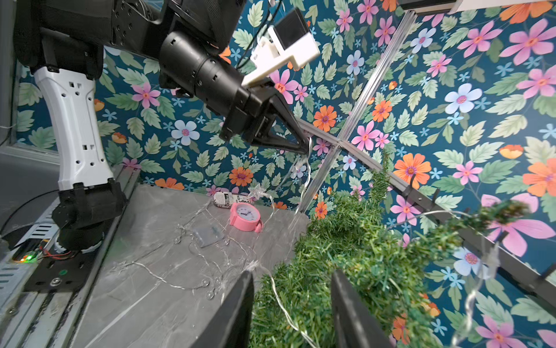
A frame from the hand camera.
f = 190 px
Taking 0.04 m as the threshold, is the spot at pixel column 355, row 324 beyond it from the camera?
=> Yep
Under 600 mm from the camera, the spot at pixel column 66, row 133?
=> Yep
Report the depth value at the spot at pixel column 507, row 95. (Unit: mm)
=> 496 mm
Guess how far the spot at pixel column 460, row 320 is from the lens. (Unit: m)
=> 0.487 m
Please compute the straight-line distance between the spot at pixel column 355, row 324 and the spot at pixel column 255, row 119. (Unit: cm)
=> 20.3 cm
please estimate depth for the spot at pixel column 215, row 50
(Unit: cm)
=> 23.3 cm
